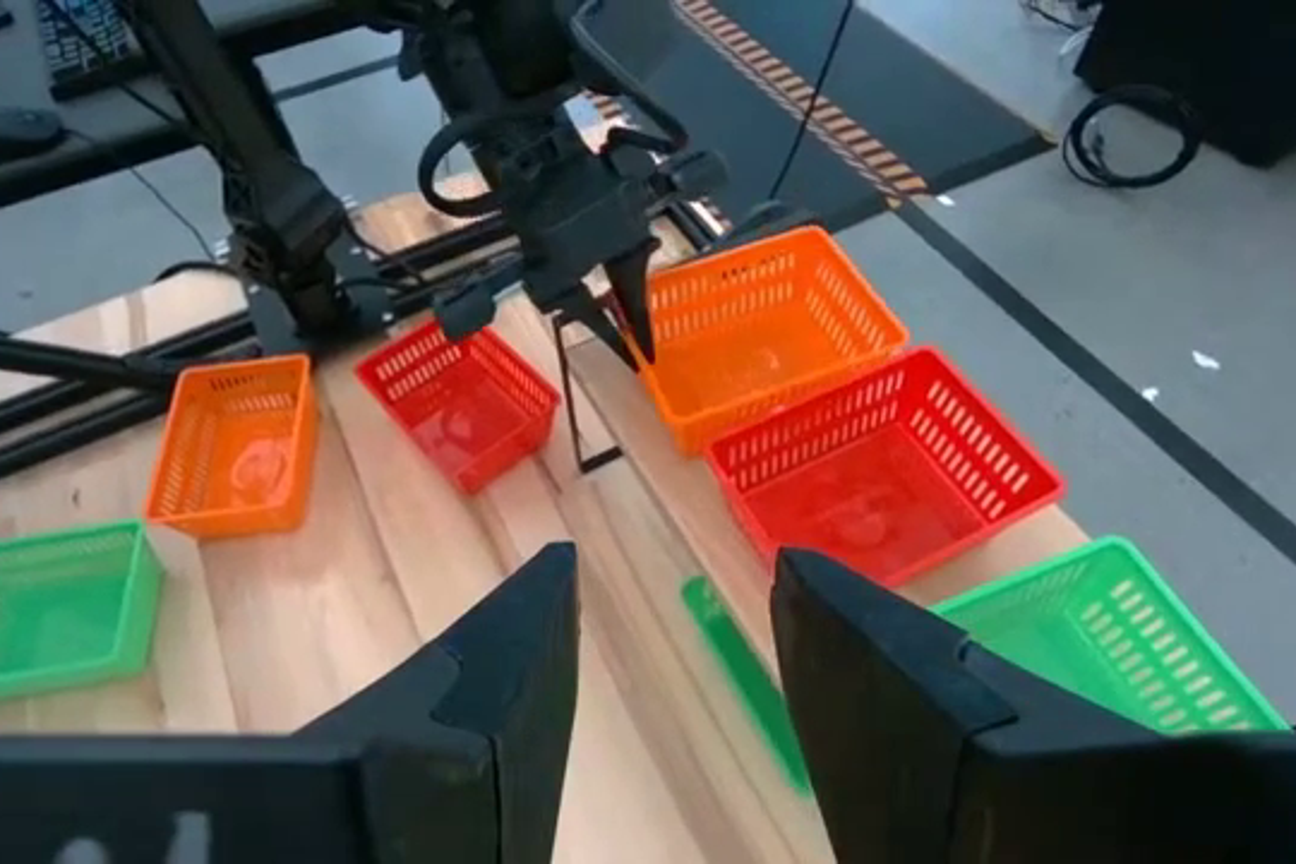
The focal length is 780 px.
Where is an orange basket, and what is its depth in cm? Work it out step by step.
Pixel: (241, 435)
Endpoints: (162, 446), (313, 446)
Size in pixels = 313 − 162 = 151 px
Physical size ≈ 12.5 cm
Depth = focal length × physical size / size in pixels = 780 × 12.5 / 151 = 64.6 cm
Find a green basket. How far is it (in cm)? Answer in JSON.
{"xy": [1083, 620], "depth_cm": 41.8}
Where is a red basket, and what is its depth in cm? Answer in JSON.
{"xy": [882, 476], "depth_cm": 48.6}
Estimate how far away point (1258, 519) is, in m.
1.49
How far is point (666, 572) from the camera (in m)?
0.60
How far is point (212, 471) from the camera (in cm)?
66.7
